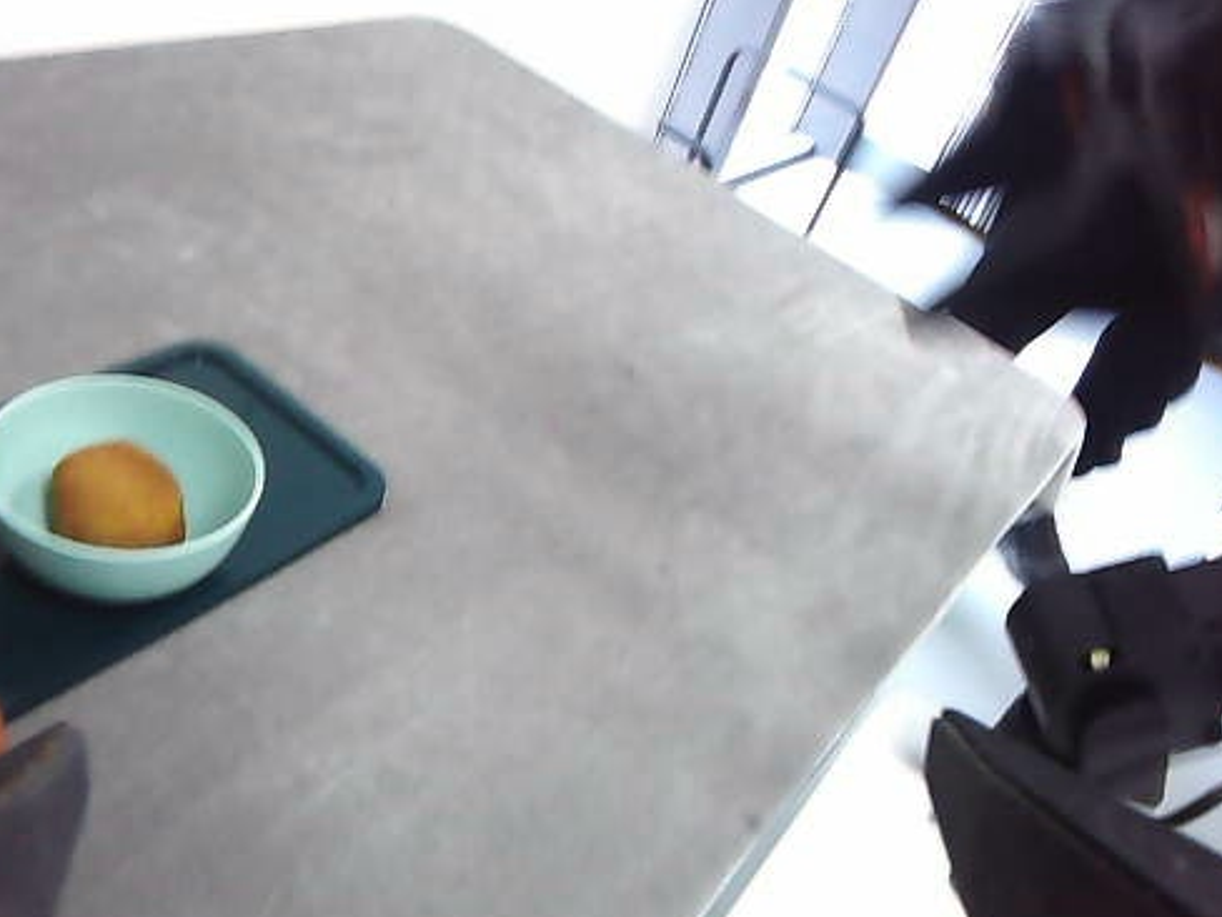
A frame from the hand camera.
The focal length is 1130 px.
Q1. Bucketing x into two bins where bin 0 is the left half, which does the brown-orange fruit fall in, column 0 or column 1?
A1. column 0

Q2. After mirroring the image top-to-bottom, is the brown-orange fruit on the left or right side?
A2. left

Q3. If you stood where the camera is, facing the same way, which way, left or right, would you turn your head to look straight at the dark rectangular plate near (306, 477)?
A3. left

